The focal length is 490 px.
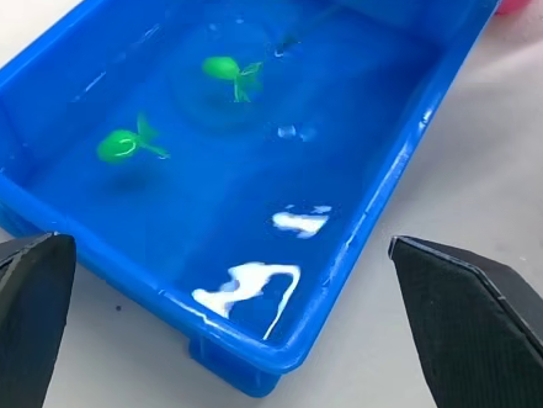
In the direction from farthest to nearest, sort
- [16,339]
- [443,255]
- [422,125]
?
[422,125] > [443,255] > [16,339]

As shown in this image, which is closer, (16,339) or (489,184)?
(16,339)

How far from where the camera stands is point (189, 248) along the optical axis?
24.7 centimetres

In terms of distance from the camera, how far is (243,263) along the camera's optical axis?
0.247 meters

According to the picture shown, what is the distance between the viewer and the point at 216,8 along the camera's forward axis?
0.336 m

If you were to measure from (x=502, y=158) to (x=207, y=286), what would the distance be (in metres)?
0.211

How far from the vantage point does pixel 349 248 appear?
0.193 meters

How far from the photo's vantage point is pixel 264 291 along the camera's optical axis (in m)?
0.241

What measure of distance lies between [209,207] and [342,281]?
0.099 metres

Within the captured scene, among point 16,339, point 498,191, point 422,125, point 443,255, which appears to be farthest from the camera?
point 498,191

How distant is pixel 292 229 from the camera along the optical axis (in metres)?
0.259

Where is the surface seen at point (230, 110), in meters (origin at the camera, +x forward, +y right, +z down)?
(0.296, -0.025, -0.057)

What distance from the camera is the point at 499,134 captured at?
1.090 ft

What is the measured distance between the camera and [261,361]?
0.553 ft

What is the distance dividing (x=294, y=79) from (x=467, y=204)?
0.429 feet

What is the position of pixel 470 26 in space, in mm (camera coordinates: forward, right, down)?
(273, 108, -96)

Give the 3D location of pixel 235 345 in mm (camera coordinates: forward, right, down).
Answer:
(171, -13, 51)

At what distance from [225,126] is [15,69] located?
11.9cm

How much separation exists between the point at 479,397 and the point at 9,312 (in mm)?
67

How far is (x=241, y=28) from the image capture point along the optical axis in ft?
1.082

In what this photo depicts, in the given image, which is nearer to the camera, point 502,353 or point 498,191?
point 502,353

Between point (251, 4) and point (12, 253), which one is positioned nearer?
point (12, 253)
